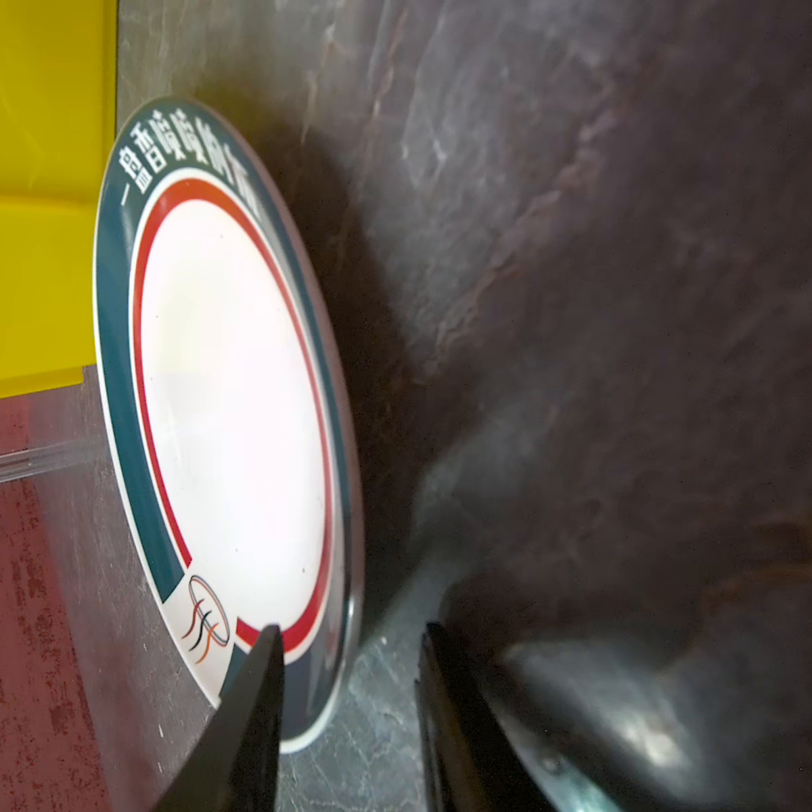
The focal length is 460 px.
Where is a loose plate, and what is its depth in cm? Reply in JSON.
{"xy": [229, 393], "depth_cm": 14.2}
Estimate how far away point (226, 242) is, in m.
0.12
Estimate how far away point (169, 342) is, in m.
0.17
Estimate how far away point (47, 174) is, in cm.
19.3
